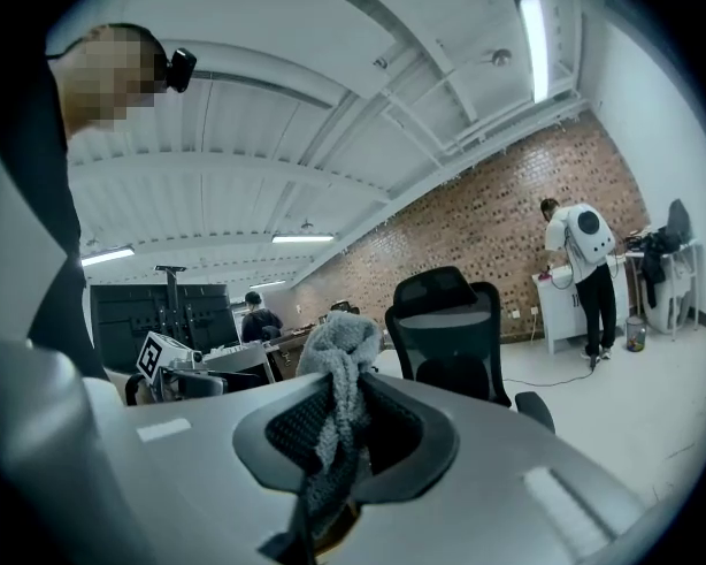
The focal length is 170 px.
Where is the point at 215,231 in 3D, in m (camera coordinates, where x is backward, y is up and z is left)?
(-2.403, 0.854, 2.277)

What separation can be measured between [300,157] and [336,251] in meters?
2.56

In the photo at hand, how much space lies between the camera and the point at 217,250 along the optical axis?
2.98 m

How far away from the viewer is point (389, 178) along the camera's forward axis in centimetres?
261.7

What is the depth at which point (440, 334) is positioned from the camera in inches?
27.14

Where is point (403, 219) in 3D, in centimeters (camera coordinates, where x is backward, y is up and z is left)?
(-288.8, 110.6, -87.1)

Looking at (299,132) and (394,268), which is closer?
(299,132)

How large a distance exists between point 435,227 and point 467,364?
93.58 inches

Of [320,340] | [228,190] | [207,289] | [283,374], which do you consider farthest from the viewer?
[228,190]

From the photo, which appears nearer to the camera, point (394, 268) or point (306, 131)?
point (306, 131)

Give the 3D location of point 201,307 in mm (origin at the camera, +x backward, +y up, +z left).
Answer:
(-1201, -209, 1288)

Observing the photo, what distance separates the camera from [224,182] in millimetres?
1647

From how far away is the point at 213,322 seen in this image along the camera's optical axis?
49.82 inches

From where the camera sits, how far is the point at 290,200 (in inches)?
95.00

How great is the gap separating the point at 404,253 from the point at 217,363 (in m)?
2.91

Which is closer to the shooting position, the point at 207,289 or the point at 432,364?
the point at 432,364

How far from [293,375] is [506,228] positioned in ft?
8.89

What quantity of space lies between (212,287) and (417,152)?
3043mm

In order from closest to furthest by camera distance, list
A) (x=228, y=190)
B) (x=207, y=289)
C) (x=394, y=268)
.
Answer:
(x=207, y=289) < (x=228, y=190) < (x=394, y=268)

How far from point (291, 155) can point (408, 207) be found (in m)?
1.98

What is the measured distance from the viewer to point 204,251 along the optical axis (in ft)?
9.24

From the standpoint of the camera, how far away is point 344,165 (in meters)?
2.10

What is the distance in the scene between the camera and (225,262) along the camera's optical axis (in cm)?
358.4
